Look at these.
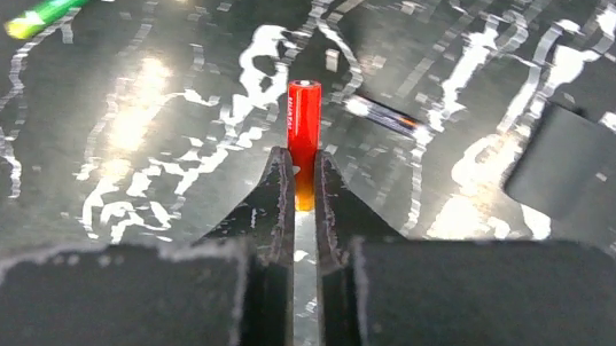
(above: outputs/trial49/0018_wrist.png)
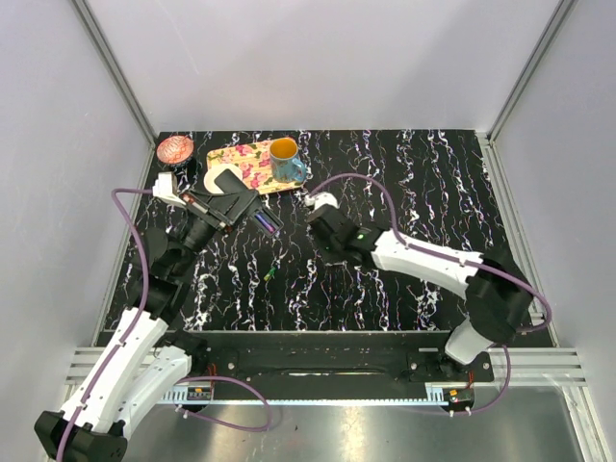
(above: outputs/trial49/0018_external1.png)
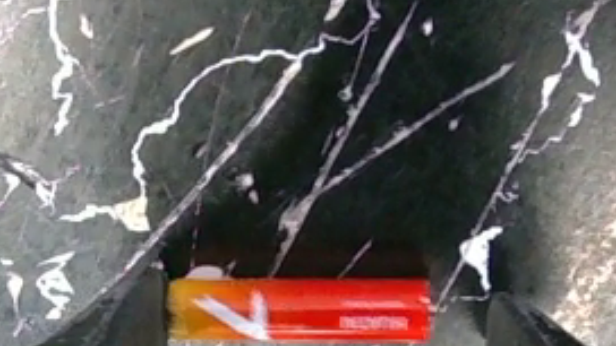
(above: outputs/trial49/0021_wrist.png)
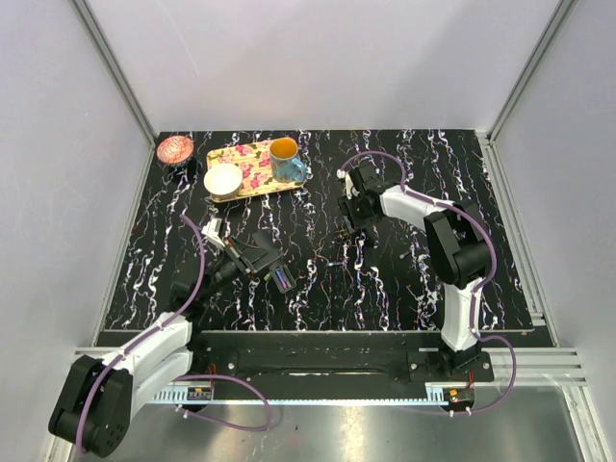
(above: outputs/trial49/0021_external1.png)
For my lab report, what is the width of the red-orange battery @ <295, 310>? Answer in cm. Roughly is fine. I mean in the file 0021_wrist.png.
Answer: 1 cm
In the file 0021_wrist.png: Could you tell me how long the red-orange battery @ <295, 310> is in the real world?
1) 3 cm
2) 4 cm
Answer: 2
